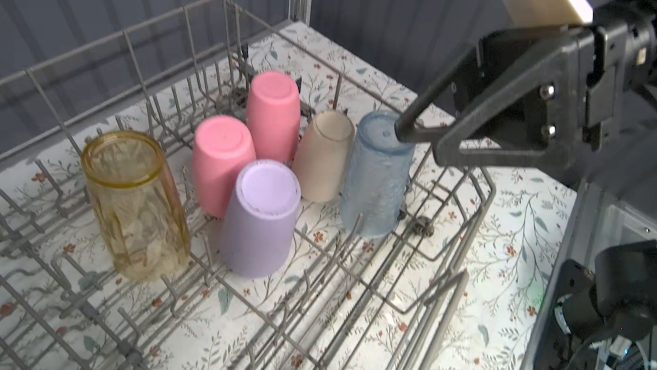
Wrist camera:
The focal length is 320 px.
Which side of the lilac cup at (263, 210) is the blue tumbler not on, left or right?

left

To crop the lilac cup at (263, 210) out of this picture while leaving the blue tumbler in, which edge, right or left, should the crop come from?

left

